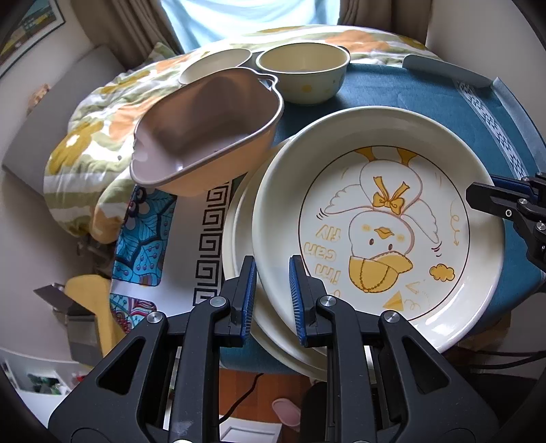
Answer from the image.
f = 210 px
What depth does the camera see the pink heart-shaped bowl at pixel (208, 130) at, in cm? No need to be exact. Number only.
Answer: 24
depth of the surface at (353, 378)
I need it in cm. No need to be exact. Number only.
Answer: 4
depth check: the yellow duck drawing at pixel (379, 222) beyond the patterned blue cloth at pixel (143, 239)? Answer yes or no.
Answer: No
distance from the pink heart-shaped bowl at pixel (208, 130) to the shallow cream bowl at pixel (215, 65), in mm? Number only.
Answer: 136
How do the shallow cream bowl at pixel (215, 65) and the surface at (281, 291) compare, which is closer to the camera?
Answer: surface at (281, 291)
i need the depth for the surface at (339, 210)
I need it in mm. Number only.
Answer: 146
